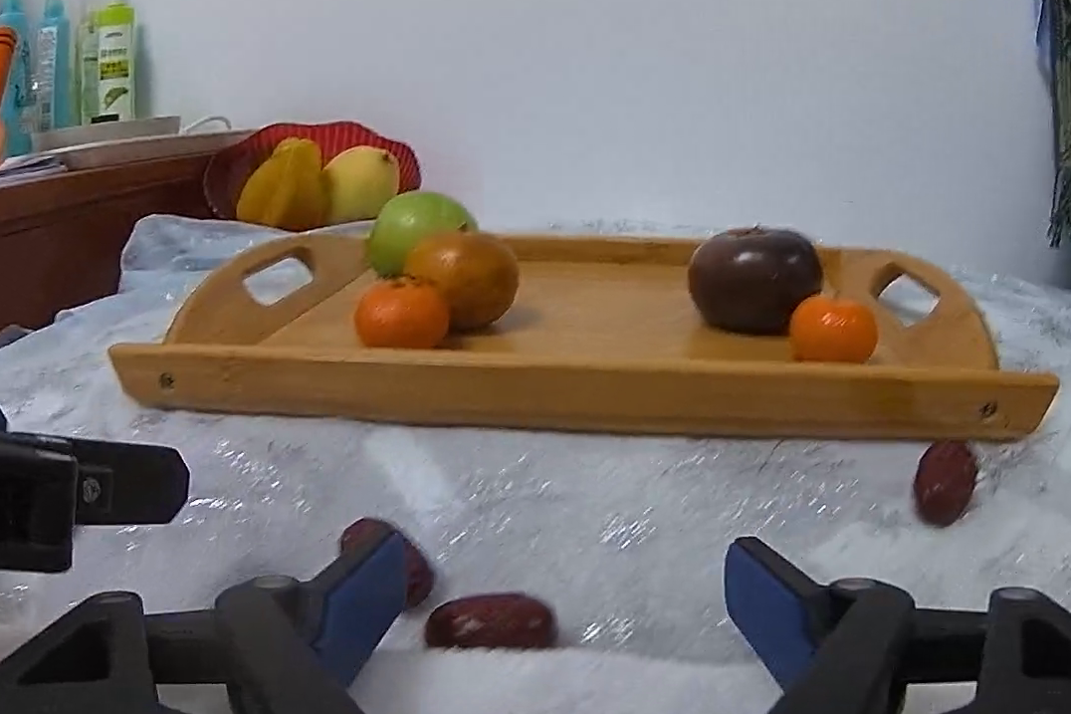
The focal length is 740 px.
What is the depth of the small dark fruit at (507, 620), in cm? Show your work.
True span ≈ 3.0 cm
Endpoints: (427, 620), (555, 620)
Span in pixels = 555 - 427 = 128 px
Depth = focal length · true span / span in pixels = 740 · 3.0 / 128 = 17.3 cm
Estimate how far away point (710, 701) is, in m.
0.142
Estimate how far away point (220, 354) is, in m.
0.267
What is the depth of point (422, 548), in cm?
20.6
